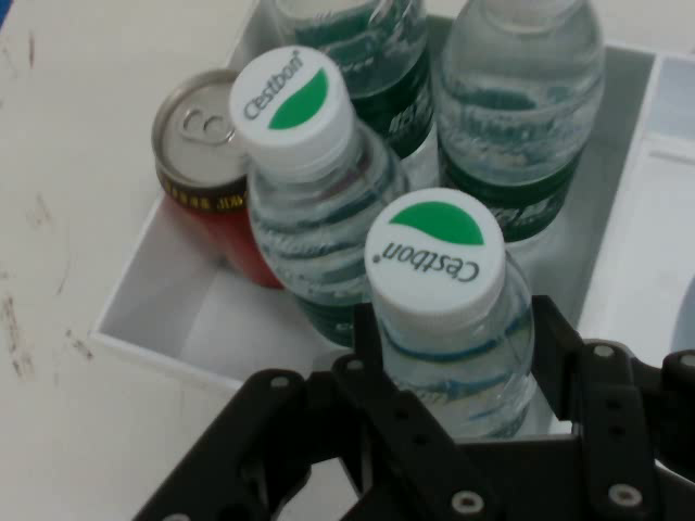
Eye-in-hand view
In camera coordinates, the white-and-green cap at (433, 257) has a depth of 15.5 cm.
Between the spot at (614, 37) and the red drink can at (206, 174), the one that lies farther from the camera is the spot at (614, 37).
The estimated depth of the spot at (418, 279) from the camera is 15.3 cm.
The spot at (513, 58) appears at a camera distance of 20.5 cm.
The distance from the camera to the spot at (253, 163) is 20.0 cm.
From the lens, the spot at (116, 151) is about 40.4 cm away.
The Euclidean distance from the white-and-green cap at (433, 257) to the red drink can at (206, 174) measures 12.9 cm.
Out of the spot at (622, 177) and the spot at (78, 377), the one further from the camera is the spot at (78, 377).
